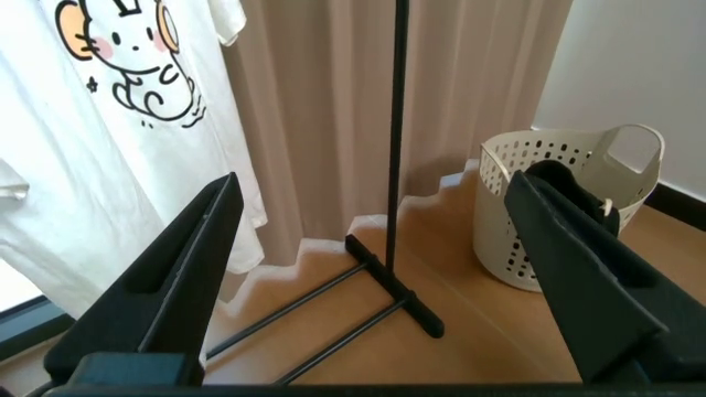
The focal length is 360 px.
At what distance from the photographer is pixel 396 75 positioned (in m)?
0.657

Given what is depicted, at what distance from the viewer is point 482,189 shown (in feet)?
3.041

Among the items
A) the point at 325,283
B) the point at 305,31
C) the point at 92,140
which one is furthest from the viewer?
the point at 325,283

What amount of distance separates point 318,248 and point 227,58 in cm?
66.1

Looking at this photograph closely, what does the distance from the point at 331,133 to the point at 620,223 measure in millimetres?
706

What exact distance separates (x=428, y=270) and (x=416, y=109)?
48.1cm

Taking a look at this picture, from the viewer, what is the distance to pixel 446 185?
1.400m

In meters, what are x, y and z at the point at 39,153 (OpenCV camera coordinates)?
(-0.268, -0.038, 0.313)

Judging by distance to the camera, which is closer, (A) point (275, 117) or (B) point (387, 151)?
(A) point (275, 117)

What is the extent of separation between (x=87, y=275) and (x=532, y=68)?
1.458m

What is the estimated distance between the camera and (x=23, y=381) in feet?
2.883

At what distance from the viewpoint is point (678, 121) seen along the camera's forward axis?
3.662 feet

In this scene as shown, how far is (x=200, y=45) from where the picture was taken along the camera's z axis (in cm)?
53.5

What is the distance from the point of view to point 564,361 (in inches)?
33.04

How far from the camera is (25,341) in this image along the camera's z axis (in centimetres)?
94.7

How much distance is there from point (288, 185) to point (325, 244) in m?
0.281

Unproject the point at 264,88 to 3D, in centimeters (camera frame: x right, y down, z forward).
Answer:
(-18.2, -23.5, 78.1)

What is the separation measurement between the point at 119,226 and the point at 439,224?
0.999 metres

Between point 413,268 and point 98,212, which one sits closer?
point 98,212

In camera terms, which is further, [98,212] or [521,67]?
[521,67]

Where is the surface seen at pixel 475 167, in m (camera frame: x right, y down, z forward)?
(0.503, -0.121, 1.432)

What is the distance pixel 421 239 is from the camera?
1.174 metres

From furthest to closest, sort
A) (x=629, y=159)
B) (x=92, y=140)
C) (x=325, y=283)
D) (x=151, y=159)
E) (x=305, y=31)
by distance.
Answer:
(x=629, y=159) > (x=325, y=283) > (x=305, y=31) > (x=151, y=159) > (x=92, y=140)
